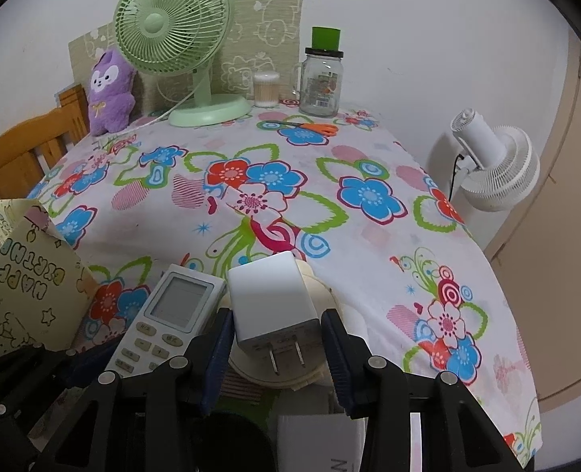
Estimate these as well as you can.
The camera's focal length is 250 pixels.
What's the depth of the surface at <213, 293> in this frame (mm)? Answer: around 149 mm
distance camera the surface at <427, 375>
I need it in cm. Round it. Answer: around 13 cm
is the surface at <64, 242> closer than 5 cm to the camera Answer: no
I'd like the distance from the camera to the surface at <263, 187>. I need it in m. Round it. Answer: around 0.26 m
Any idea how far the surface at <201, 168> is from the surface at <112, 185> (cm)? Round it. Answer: around 13 cm
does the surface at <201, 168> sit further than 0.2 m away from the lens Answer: yes
